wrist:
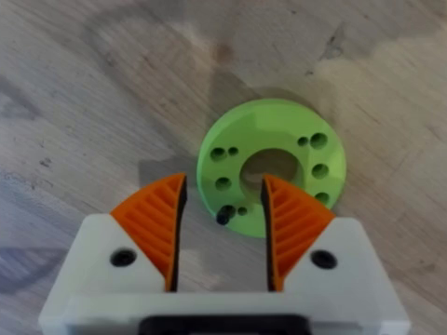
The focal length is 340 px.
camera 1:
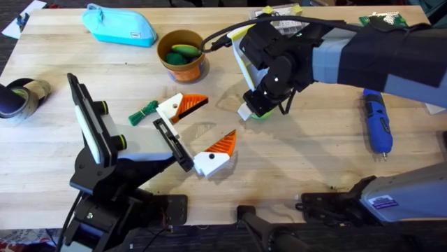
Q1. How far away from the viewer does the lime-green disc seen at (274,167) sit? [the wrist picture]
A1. Looks like 22.4 cm.

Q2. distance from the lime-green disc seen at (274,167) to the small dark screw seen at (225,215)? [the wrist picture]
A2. Looks like 4.5 cm.

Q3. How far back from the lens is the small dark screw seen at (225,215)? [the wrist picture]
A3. I'd say 21.3 cm.

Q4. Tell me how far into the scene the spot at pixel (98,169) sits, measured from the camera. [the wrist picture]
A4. About 21.7 cm from the camera.

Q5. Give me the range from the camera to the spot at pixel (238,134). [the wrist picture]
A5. 18.9 cm, roughly.

